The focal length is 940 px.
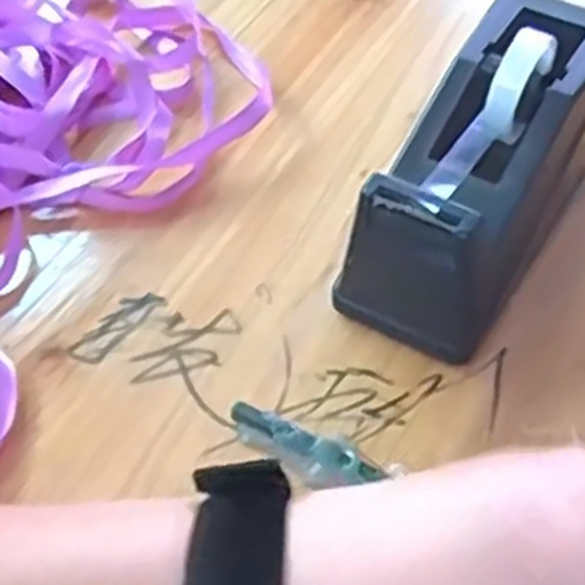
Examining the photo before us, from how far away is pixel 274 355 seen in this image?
0.365 m

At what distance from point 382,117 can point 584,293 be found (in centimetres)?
13.2

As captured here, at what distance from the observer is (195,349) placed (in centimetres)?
37.1

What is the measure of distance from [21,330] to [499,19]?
0.761 feet

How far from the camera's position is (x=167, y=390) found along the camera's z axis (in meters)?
0.361

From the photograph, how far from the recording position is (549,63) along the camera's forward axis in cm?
37.2

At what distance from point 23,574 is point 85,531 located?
0.057ft

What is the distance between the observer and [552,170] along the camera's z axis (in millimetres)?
365

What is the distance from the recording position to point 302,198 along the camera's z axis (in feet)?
1.376

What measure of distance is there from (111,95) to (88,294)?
0.120 m

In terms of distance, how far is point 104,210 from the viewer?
1.370 feet

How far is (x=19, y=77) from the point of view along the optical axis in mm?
456

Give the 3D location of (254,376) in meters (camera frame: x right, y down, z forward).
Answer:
(-0.014, 0.032, 0.360)

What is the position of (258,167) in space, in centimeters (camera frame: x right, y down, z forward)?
(-1.5, -5.7, 43.4)

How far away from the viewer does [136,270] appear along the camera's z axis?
398 mm

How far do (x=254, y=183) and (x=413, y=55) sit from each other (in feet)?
0.386

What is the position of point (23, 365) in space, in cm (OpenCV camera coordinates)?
(-10.4, 2.9, 36.8)
